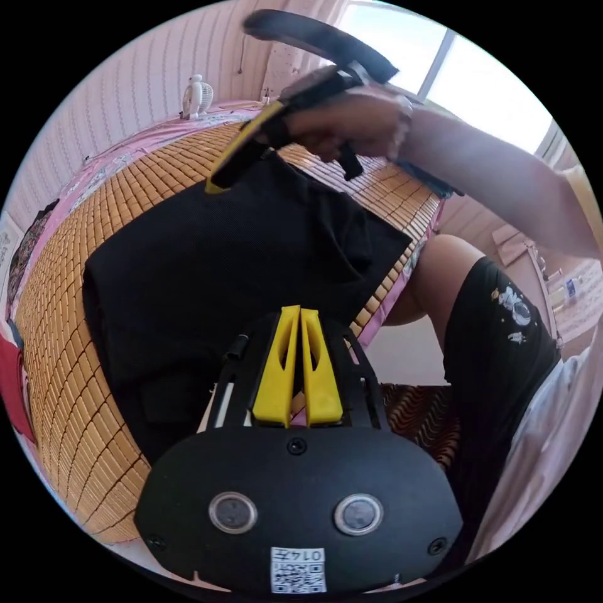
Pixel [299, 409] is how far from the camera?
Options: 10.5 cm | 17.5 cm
17.5 cm
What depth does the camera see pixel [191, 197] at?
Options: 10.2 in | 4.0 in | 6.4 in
10.2 in
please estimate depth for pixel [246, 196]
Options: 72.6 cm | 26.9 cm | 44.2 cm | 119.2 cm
26.9 cm
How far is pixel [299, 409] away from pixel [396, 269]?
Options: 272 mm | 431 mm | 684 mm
272 mm
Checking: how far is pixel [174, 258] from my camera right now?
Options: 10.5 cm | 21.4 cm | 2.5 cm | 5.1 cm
21.4 cm
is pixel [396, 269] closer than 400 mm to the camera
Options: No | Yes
Yes
